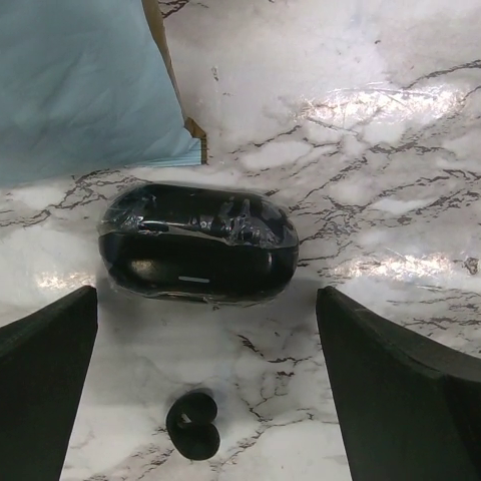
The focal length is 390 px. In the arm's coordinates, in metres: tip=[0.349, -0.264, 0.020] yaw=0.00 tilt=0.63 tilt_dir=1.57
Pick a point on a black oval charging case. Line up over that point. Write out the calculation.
Black oval charging case: at (173, 241)
Where the gripper would land: (207, 294)
Error right in the image ≈ -0.009 m
Error up in the image ≈ 0.026 m
Image right, in the arm's axes = (cos(yaw), sin(yaw)) = (cos(0.00), sin(0.00)) = (1.000, 0.000)
Image up, in the arm's axes = (-sin(yaw), cos(yaw)) = (0.000, 1.000)
Move = error right × image right + error up × image up = -0.009 × (1.000, 0.000) + 0.026 × (0.000, 1.000) = (-0.009, 0.026) m
New position = tip + move = (0.349, -0.264) + (-0.009, 0.026) = (0.340, -0.238) m
Length of the move = √((-0.009)² + 0.026²) = 0.028 m
Lined up before the move (within 0.02 m)? 0.028 ≥ 0.02, so no
